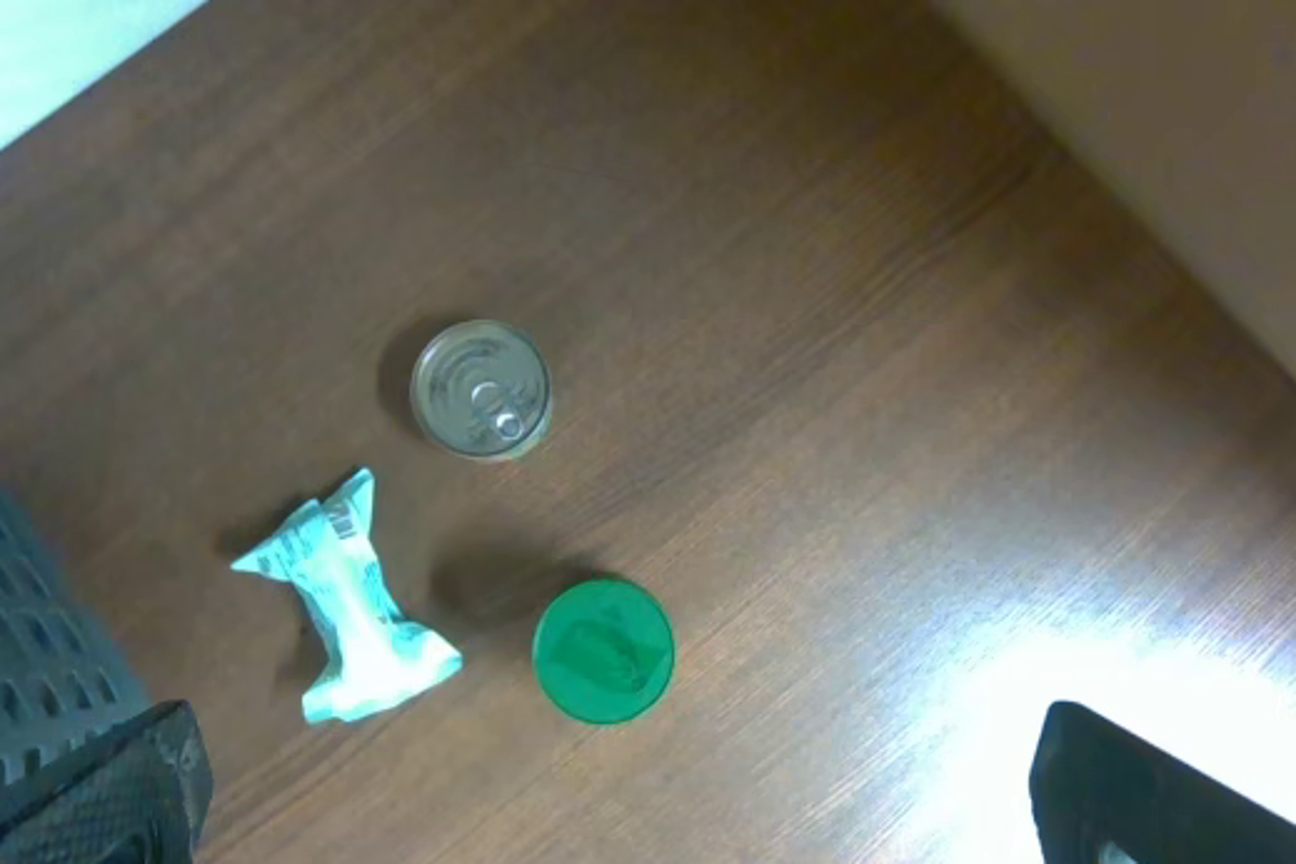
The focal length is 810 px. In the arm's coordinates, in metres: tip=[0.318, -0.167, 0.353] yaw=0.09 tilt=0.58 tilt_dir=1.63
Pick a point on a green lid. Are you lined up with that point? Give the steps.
Green lid: at (608, 640)
Spot straight below the gripper: (617, 618)
Error right in the picture ≈ -0.004 m
Error up in the picture ≈ -0.010 m
Picture right, in the arm's axes = (cos(yaw), sin(yaw)) = (cos(0.09), sin(0.09)) = (0.996, 0.090)
Picture up, in the arm's axes = (-sin(yaw), cos(yaw)) = (-0.090, 0.996)
Move = error right × picture right + error up × picture up = -0.004 × (0.996, 0.090) + (-0.010) × (-0.090, 0.996) = (-0.003, -0.010) m
Target = tip + move = (0.318, -0.167) + (-0.003, -0.010) = (0.315, -0.177) m
Distance to move = √((-0.003)² + (-0.010)²) = 0.010 m
Lined up (within 0.02 m)? 0.010 < 0.02, so yes
